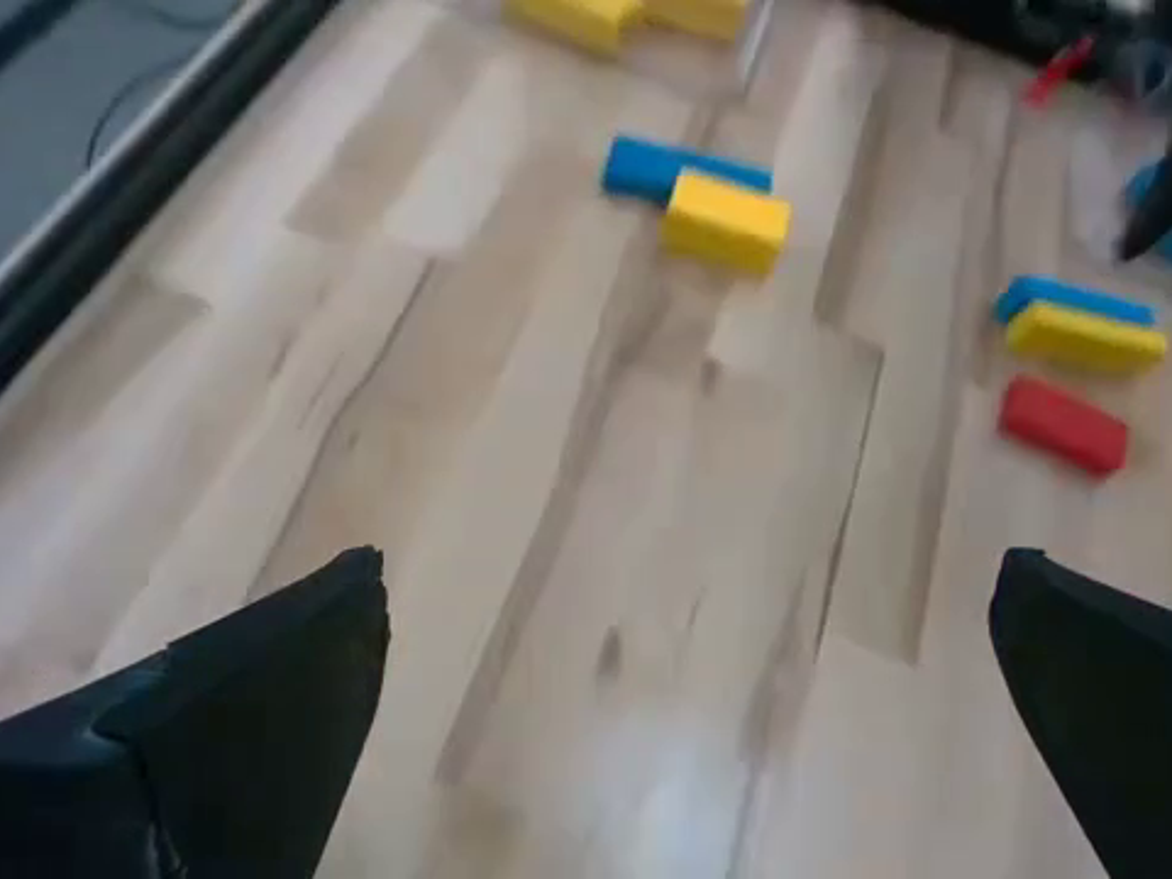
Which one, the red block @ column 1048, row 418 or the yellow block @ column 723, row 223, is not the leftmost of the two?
the red block

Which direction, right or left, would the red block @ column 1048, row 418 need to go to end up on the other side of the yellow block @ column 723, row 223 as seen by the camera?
left

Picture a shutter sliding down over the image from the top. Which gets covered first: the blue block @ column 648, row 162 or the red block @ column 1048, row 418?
the blue block

